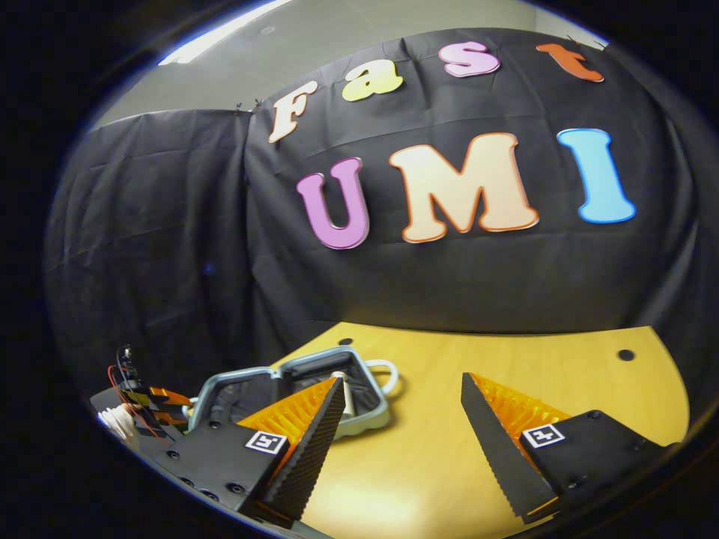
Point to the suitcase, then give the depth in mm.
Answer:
[293, 385], 531 mm

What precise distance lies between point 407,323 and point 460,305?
199mm

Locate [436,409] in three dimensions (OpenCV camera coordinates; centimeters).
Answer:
(14.3, 32.4, 38.9)

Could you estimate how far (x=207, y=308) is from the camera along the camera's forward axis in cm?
91.2

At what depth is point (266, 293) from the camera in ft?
3.383

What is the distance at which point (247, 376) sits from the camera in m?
0.543

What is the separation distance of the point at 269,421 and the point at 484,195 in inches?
24.49

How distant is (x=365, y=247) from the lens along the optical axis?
0.708 m

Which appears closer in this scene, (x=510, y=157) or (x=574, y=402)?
(x=574, y=402)

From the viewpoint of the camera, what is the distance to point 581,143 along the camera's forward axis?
327mm

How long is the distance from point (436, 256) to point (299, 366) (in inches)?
19.35

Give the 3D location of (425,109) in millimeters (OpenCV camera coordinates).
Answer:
(174, -577, 571)

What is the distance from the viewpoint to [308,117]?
0.795 m

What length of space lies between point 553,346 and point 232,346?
126.7 centimetres

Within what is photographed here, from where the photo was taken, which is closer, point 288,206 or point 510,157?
point 510,157

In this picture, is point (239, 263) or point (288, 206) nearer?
point (288, 206)

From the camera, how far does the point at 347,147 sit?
69.8cm

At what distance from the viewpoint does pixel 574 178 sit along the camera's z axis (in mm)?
367
